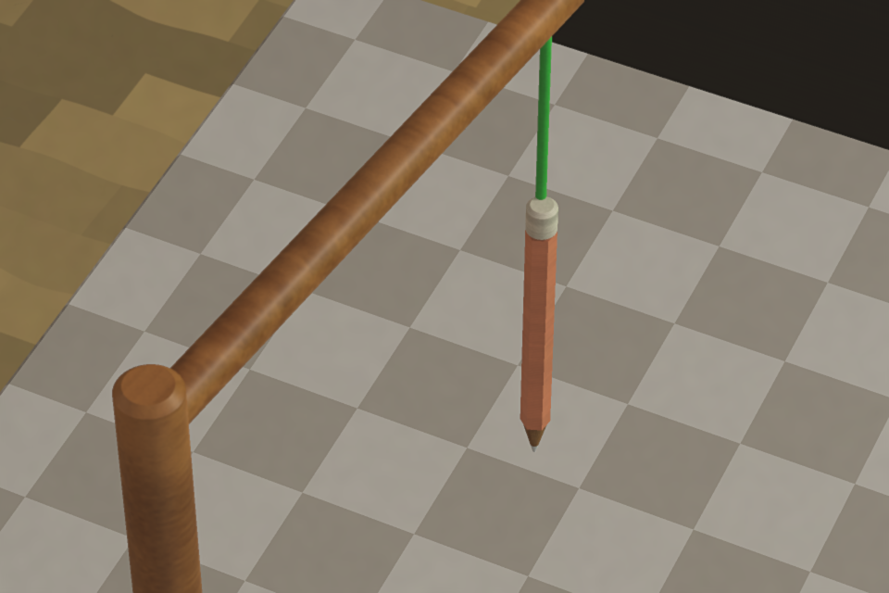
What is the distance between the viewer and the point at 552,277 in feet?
2.735

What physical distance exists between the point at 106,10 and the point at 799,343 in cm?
148.9

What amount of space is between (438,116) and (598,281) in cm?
52.5

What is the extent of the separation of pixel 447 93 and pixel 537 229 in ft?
0.256

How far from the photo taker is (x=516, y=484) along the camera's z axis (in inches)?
47.20

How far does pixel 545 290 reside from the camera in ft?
2.737

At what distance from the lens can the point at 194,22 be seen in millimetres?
2651

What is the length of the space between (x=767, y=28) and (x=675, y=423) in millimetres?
473

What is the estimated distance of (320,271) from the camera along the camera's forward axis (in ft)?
2.359

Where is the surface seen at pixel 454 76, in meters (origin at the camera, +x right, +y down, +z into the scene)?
(0.002, -0.049, 0.753)

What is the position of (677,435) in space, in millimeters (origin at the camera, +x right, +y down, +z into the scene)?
(83, 50, 1214)

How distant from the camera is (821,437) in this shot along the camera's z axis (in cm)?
121.4

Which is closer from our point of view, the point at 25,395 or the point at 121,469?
the point at 121,469

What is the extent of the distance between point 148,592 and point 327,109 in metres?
0.620

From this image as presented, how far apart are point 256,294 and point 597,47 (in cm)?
101.6

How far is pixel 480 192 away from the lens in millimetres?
1297

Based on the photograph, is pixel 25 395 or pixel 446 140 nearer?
pixel 446 140

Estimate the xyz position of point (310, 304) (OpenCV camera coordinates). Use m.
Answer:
(-0.049, 0.003, 1.257)

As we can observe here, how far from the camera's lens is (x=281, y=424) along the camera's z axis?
3.994 ft

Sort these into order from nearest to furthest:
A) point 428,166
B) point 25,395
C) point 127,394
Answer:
point 127,394 → point 428,166 → point 25,395

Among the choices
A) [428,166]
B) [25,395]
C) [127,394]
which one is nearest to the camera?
[127,394]

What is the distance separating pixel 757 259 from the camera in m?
1.273
